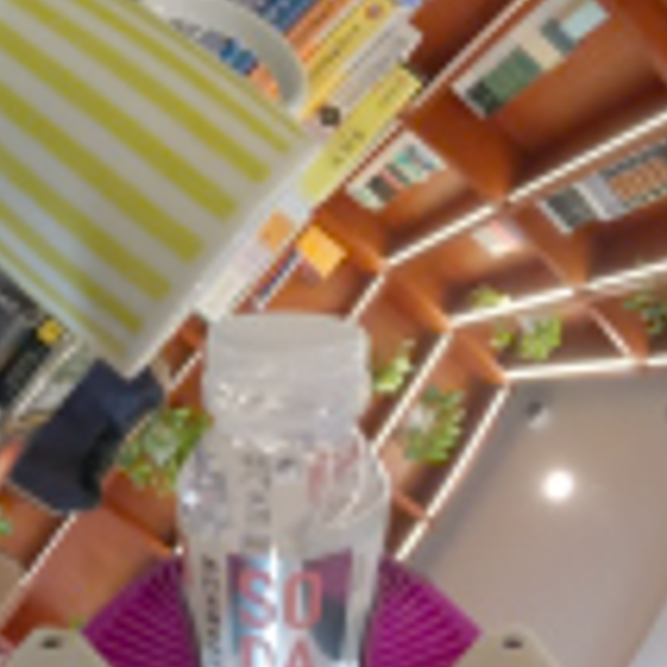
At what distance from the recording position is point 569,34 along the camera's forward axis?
3.868 feet

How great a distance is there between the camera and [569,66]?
136.5cm

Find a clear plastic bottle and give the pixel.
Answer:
(280,575)

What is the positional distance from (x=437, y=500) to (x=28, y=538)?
183.9cm

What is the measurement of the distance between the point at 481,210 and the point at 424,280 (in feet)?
2.941

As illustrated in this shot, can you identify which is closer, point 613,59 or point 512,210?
point 613,59

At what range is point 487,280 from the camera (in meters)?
2.523

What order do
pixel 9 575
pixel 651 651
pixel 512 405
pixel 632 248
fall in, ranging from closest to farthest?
1. pixel 9 575
2. pixel 651 651
3. pixel 632 248
4. pixel 512 405

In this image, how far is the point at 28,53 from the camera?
9.2 centimetres

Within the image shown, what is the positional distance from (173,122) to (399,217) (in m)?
2.477

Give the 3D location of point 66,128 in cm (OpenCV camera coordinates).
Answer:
(-5.2, -4.1, 9.4)

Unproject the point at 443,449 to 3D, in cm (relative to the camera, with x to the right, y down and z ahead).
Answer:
(51.0, 52.8, 244.8)

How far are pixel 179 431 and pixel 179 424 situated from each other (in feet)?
0.082

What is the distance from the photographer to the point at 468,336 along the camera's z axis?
2.604m

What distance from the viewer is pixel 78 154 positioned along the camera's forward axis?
3.74 inches

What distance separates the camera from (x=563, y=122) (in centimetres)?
155.8

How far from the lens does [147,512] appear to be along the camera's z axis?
2.147 metres

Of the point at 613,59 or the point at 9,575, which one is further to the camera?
the point at 613,59
